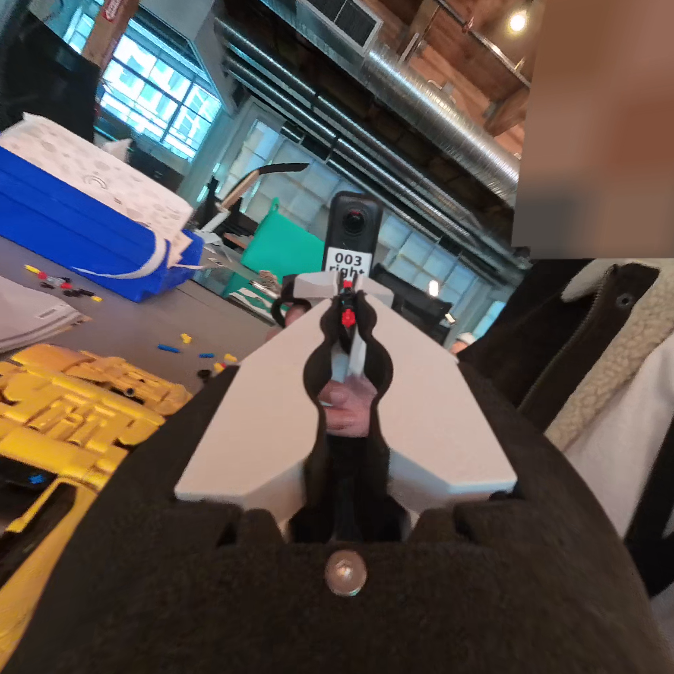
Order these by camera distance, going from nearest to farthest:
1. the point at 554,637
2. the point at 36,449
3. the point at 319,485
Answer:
the point at 554,637
the point at 319,485
the point at 36,449

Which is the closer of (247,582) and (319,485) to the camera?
(247,582)

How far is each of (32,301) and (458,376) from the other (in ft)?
1.409

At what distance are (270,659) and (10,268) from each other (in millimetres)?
510

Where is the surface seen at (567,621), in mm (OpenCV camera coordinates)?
(30, 37, 44)

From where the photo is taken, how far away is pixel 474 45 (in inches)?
127.35

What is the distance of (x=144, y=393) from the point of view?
0.830 feet

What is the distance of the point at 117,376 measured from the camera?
255 mm

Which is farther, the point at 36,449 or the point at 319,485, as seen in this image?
the point at 36,449

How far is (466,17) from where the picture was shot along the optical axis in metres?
3.009

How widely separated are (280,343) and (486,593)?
0.249 ft

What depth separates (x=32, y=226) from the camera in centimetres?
45.5

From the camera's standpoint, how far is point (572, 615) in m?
0.045

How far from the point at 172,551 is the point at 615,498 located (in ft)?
0.842

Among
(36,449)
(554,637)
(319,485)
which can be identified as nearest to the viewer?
(554,637)

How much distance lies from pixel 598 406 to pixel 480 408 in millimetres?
217

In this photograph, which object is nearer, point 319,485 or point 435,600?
point 435,600

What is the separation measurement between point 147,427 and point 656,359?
314 mm

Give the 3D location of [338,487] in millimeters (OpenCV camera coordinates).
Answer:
(3, 136, 317)

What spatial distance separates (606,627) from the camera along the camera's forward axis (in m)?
0.046

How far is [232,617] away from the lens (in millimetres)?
47

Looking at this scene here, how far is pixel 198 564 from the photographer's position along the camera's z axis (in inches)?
2.06

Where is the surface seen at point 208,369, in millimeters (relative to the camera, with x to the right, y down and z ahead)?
(-151, 39, 422)
